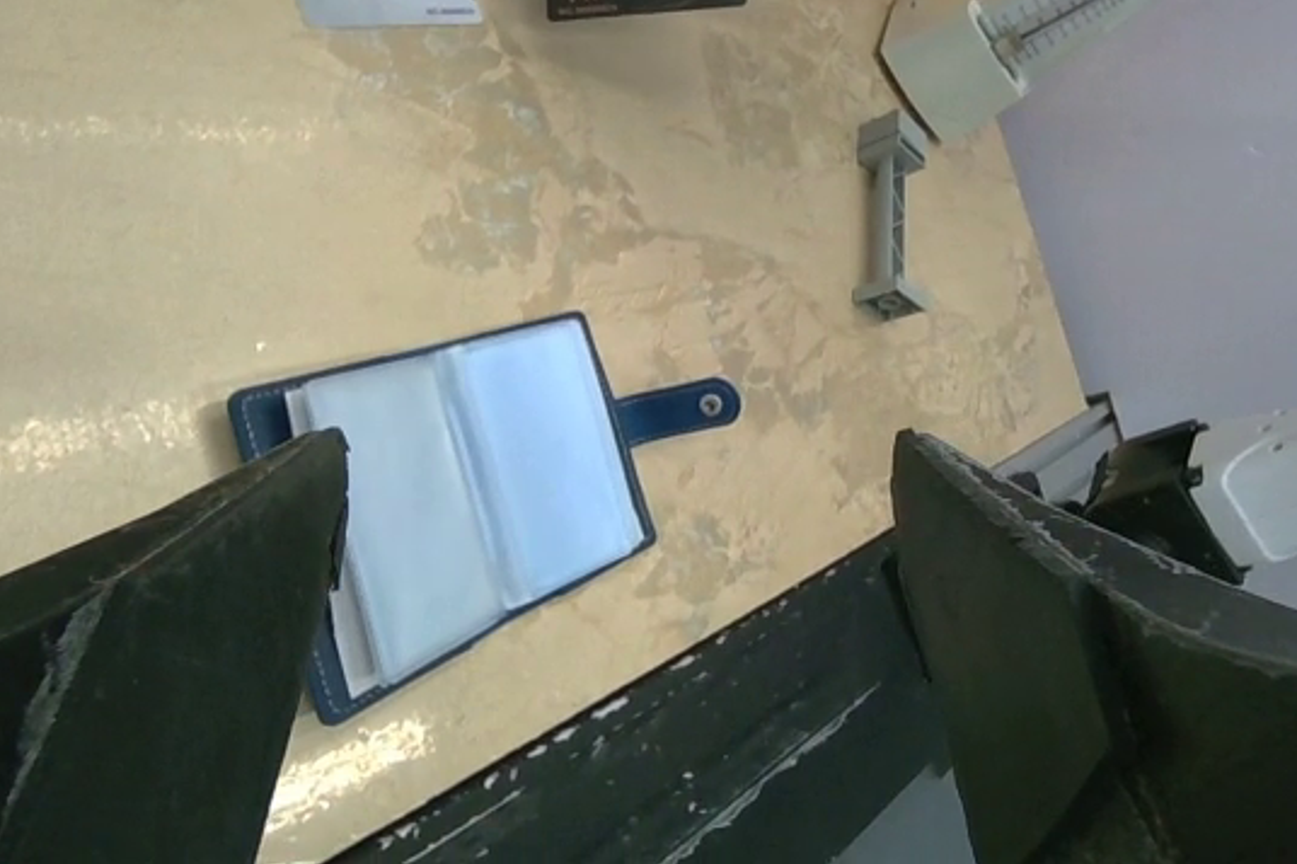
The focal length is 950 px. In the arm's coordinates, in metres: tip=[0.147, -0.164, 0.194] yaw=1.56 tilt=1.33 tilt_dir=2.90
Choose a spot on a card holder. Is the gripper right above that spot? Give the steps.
Card holder: at (494, 490)
Where the gripper would land: (200, 555)
Gap right in the picture: about 0.094 m
Gap up in the picture: about 0.030 m
Picture right, in the arm's axes = (cos(yaw), sin(yaw)) = (cos(1.56), sin(1.56)) = (0.011, 1.000)
Picture up, in the arm's axes = (-sin(yaw), cos(yaw)) = (-1.000, 0.011)
Move = gap right * picture right + gap up * picture up = 0.094 * (0.011, 1.000) + 0.030 * (-1.000, 0.011) = (-0.029, 0.094) m
Goal = tip + move = (0.147, -0.164) + (-0.029, 0.094) = (0.118, -0.070) m
Length of the move = sqrt((-0.029)^2 + 0.094^2) = 0.098 m
Lined up (within 0.02 m)? 0.098 >= 0.02, so no
